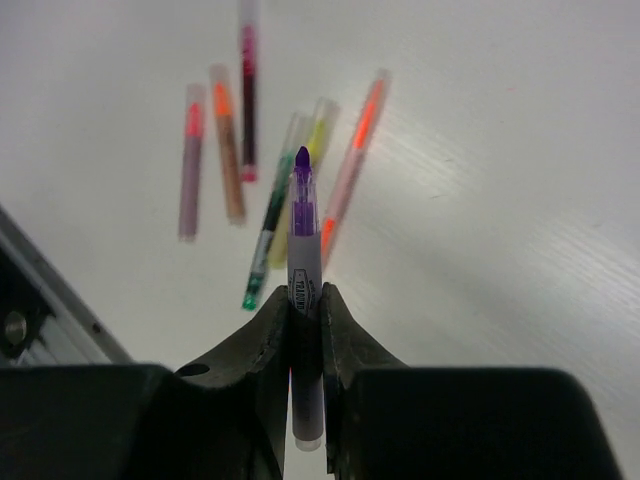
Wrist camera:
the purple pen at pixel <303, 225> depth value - 12.8 cm
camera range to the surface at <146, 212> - 31.5 cm
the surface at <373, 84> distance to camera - 25.2 cm
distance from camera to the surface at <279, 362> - 7.8 cm
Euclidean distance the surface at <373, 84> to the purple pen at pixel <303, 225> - 16.1 cm
